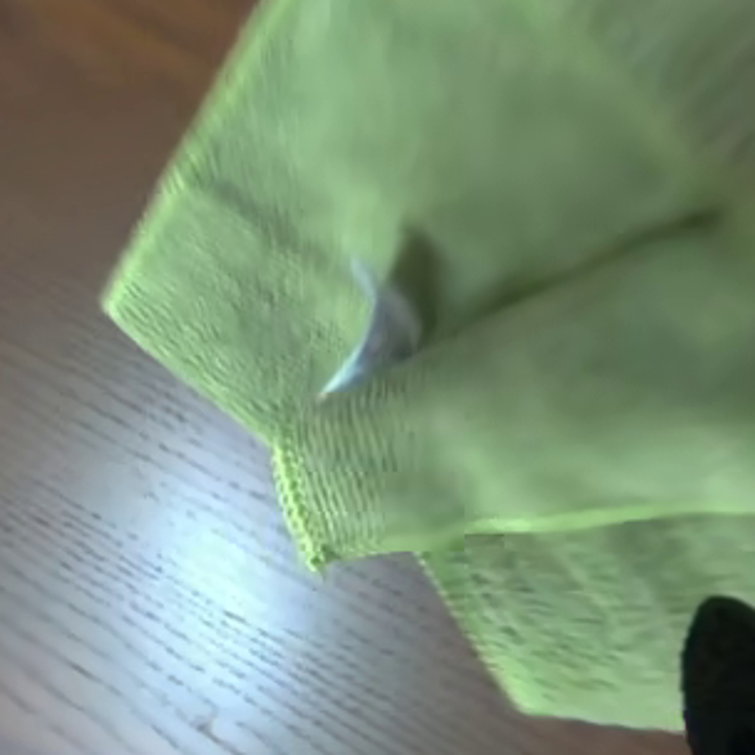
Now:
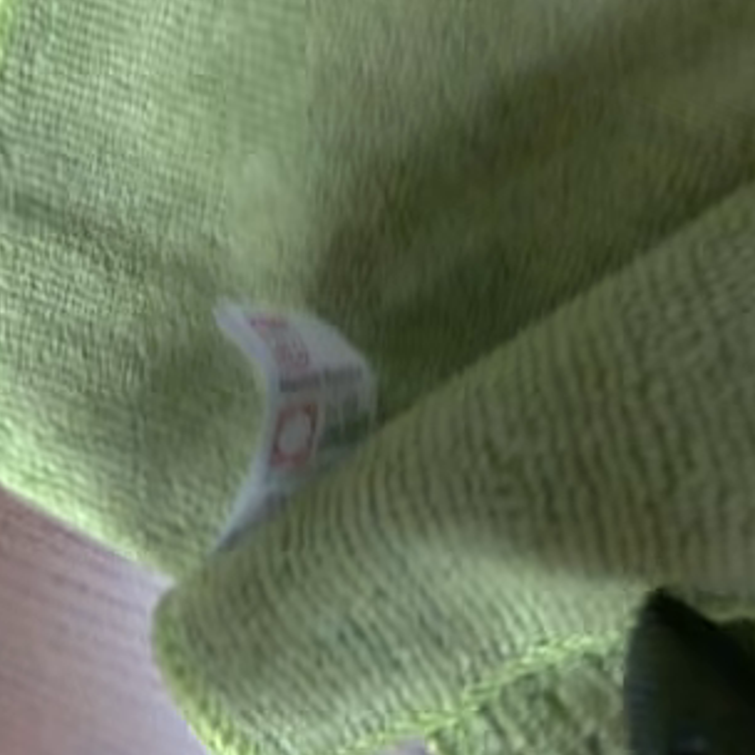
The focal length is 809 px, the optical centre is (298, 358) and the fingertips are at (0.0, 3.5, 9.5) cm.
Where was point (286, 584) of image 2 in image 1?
[365, 418]
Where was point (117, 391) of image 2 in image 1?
[255, 313]
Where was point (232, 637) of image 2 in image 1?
[325, 441]
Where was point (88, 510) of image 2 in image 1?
[219, 386]
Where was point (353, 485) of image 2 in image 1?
[414, 371]
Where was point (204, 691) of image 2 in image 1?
[297, 475]
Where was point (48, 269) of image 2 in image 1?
[230, 232]
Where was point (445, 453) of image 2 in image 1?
[467, 366]
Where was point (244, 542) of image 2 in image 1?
[342, 391]
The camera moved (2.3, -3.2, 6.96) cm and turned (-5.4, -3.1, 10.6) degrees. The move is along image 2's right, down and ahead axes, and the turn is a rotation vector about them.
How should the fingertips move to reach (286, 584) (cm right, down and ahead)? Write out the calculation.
Same point in image 1: (365, 418)
Lens distortion: small
Without the rotation = (365, 418) rotated by (5.4, 3.1, -10.6) degrees = (412, 325)
Disparity in y = 325 - 584 = -259 px
Pixels from centre = 325 - 358 = -33 px
Depth = (focal length × move down - pixels from centre × move ahead) / disparity = (809 × (-3.2) - (-33) × 6.96) / (-259) = (-2588.8 - (-229.68)) / (-259) = -2359.12 / (-259) = 9.1 cm
Right of the camera = (x - centre x) × depth / focal length = (286 - 298) × 9.1 / 809 = -0.1 cm
Down from the camera = (y - centre y) × depth / focal length = (584 - 358) × 9.1 / 809 = 2.5 cm
From the fingertips = (right, down, depth) - fingertips = (-0.1, 2.5, 9.1) - (0.0, 3.5, 9.5) = (-0.1, -1.0, -0.4) cm
Between the fingers? yes
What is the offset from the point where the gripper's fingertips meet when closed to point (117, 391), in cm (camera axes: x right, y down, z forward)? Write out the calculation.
Same point in image 1: (255, 313)
Lens distortion: small
Without the rotation = (255, 313) rotated by (5.4, 3.1, -10.6) degrees = (284, 241)
Disparity in x = 284 - 117 = 167 px
Pixels from centre = 284 - 298 = -14 px
Depth = (focal length × move right - pixels from centre × move ahead) / disparity = (809 × 2.3 - (-14) × 6.96) / 167 = (1860.7 - (-97.44)) / 167 = 1958.14 / 167 = 11.7 cm
Right of the camera = (x - centre x) × depth / focal length = (117 - 298) × 11.7 / 809 = -2.6 cm
Down from the camera = (y - centre y) × depth / focal length = (391 - 358) × 11.7 / 809 = 0.5 cm
From the fingertips = (right, down, depth) - fingertips = (-2.6, 0.5, 11.7) - (0.0, 3.5, 9.5) = (-2.6, -3.0, 2.2) cm
Between the fingers? no
